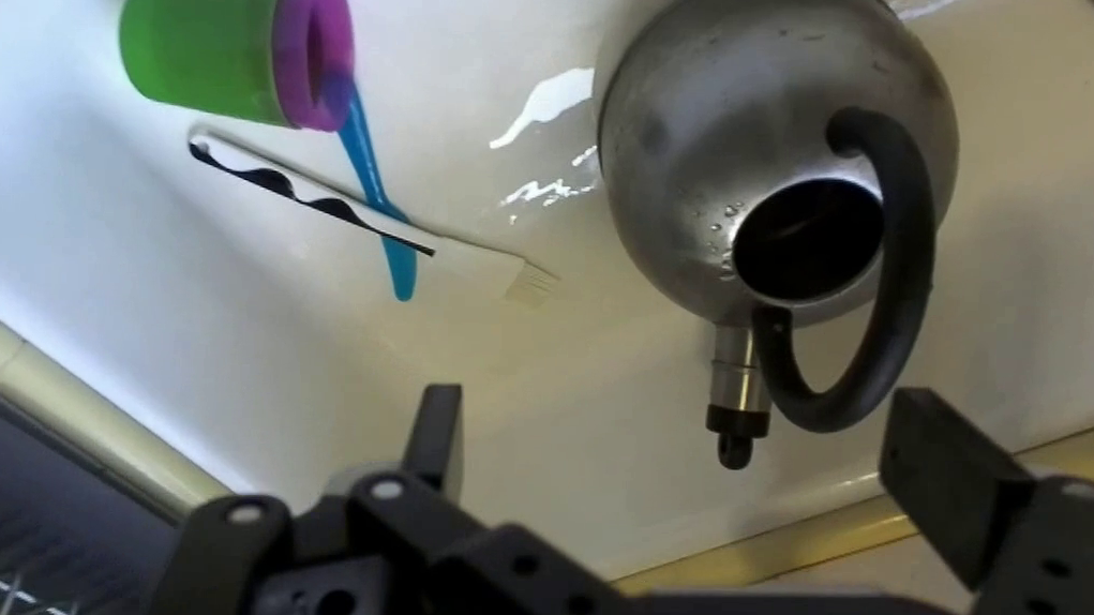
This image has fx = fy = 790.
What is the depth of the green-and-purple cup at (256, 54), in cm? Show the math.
Actual size: about 11.7 cm
Endpoints: (121, 54), (354, 54)
Apparent size = 354 - 121 = 233 px
Distance = focal length * actual size / apparent size = 790 * 11.7 / 233 = 39.7 cm
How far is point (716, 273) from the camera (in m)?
0.406
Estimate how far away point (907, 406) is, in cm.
15.1
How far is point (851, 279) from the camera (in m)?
0.406
